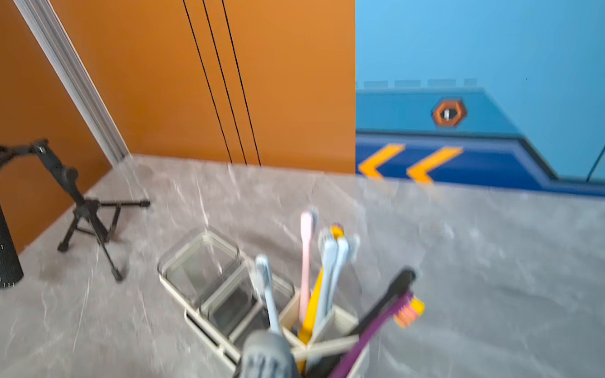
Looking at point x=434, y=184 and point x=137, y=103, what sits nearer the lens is point x=434, y=184.
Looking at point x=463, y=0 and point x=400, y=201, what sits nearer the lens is point x=463, y=0.
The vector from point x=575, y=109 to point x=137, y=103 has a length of 29.7 inches.
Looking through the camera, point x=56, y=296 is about 17.2 inches away.
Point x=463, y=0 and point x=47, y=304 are 27.9 inches apart.
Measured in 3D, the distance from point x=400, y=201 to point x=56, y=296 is 22.6 inches.
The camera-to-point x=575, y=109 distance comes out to 17.3 inches.
